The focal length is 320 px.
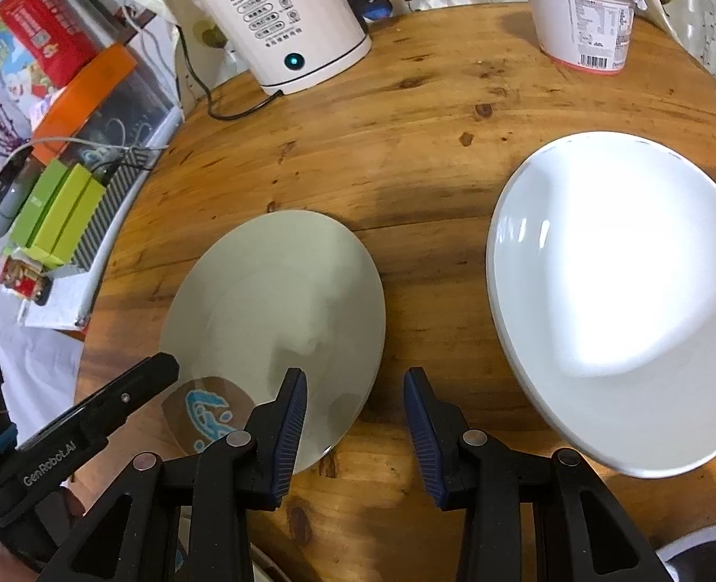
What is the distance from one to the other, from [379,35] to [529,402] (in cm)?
41.0

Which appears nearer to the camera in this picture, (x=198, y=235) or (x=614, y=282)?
(x=614, y=282)

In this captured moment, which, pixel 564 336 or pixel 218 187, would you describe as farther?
pixel 218 187

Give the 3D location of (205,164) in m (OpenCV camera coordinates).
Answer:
(-0.164, -0.137, 0.299)

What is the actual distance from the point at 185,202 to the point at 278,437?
0.28 meters

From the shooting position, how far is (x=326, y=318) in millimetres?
150

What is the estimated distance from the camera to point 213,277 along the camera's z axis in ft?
0.62

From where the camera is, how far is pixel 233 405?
150 mm

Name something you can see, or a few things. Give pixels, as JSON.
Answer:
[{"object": "steel bowl", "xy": [705, 560]}, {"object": "yogurt tub", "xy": [585, 17]}]

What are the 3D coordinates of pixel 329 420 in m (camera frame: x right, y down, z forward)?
(-0.011, 0.052, 0.122)

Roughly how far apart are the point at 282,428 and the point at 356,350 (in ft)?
0.18

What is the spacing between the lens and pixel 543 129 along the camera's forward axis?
16.3 cm

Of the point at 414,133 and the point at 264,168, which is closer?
the point at 414,133

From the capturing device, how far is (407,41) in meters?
0.27

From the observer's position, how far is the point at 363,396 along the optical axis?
11.8 cm

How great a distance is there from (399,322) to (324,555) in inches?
4.74

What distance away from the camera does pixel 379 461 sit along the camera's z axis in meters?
0.12

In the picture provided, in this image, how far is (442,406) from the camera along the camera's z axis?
0.10 meters
